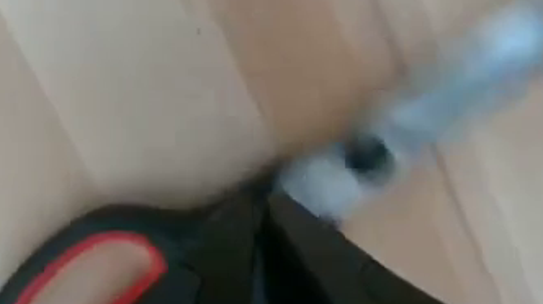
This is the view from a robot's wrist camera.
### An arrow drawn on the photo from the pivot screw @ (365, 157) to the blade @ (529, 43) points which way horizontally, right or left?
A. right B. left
A

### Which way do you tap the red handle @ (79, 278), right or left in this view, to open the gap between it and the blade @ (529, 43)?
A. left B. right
A

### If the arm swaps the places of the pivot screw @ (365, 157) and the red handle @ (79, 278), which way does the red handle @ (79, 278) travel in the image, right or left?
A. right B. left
A

